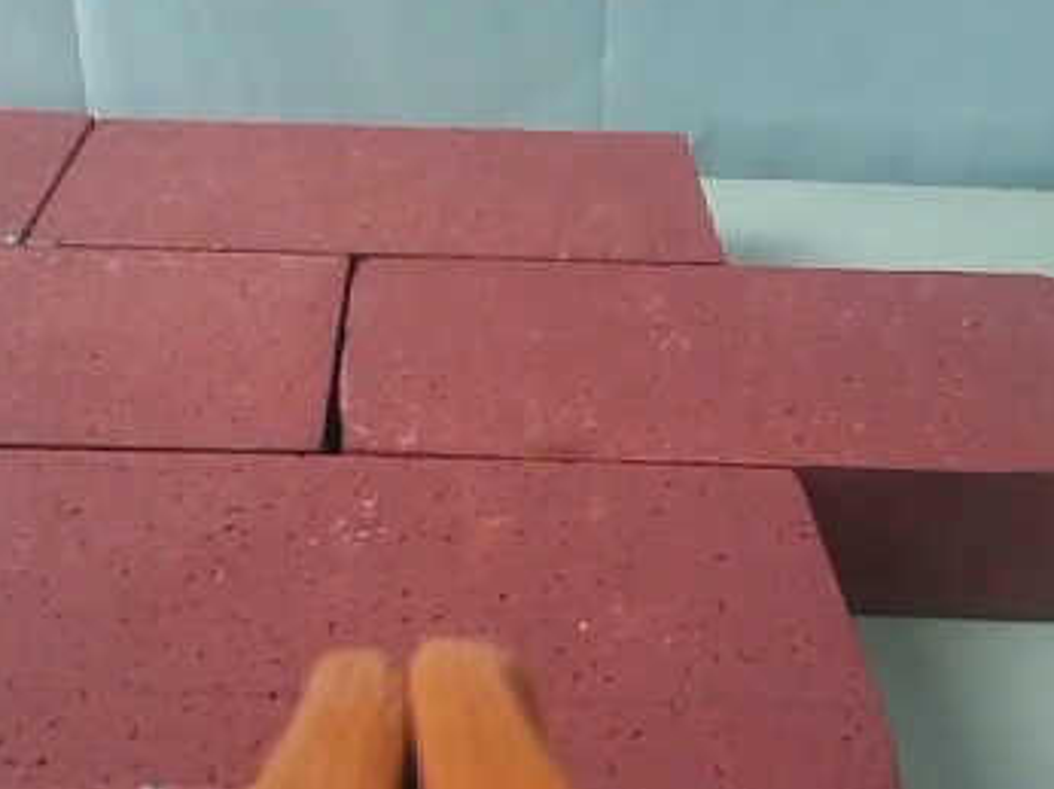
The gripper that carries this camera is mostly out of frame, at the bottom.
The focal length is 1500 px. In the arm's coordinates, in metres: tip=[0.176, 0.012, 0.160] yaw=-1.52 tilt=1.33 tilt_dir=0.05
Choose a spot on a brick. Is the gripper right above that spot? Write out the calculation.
Brick: pixel (991, 461)
Spot straight below the gripper: below the image
Offset right in the image ~ 0.154 m
Offset up in the image ~ 0.235 m
Image right, in the arm's axes = (cos(yaw), sin(yaw)) = (cos(-1.52), sin(-1.52)) = (0.051, -0.999)
Image up, in the arm's axes = (-sin(yaw), cos(yaw)) = (0.999, 0.051)
Move = offset right * image right + offset up * image up = 0.154 * (0.051, -0.999) + 0.235 * (0.999, 0.051) = (0.243, -0.142) m
New position = tip + move = (0.176, 0.012) + (0.243, -0.142) = (0.419, -0.130) m
Length of the move = sqrt(0.243**2 + (-0.142)**2) = 0.281 m
Lined up (within 0.02 m)? 0.281 >= 0.02, so no
